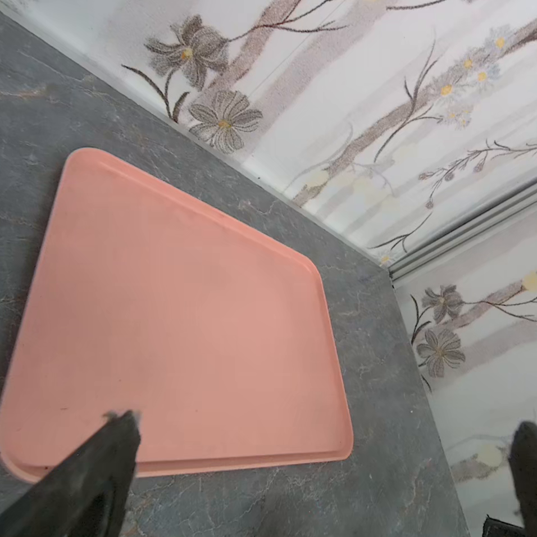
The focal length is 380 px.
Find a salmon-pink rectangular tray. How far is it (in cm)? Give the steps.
Location: (177, 317)
Edge pixels: (160, 181), (175, 473)
Apparent span = √((175 − 160)² + (473 − 181)²) = 292 px
Real span ≈ 26.8 cm
Distance from the camera = focal length × real span / apparent span = 380 × 26.8 / 292 = 34.9 cm
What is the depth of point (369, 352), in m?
0.65
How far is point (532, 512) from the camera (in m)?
0.08
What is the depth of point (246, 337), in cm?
42.6
